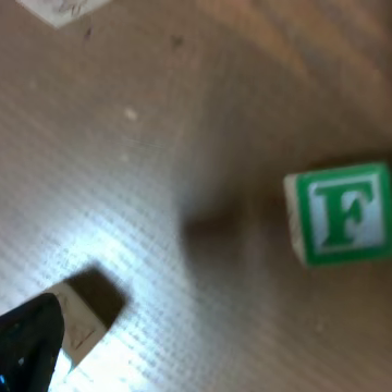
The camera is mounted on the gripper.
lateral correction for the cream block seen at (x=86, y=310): Left
